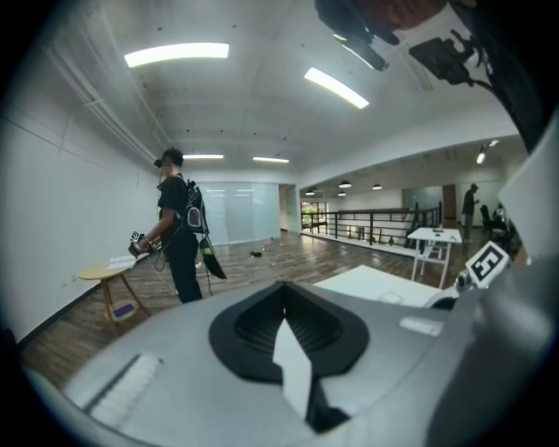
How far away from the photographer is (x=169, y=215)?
73.6 centimetres

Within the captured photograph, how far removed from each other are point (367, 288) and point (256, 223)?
14.365 ft

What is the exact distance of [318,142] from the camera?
13.181ft

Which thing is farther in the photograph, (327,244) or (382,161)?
(327,244)

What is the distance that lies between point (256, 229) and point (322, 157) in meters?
3.325

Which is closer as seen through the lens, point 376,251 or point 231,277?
point 231,277

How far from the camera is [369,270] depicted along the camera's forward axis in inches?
22.23

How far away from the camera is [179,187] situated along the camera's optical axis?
2.560ft

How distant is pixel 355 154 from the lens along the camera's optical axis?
290.5 cm

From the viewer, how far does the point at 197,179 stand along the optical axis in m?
3.836

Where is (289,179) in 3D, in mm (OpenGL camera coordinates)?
(380, 1656, -5119)

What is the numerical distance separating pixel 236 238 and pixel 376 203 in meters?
4.953

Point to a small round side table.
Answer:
(108, 274)

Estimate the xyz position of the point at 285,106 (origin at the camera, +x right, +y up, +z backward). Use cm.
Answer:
(11.7, 260.6, -244.4)

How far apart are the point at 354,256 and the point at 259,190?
362.8 cm

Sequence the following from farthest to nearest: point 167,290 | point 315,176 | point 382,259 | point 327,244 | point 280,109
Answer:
point 315,176, point 327,244, point 280,109, point 382,259, point 167,290

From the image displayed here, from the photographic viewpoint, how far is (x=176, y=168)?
868 mm

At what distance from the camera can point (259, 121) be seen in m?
2.950
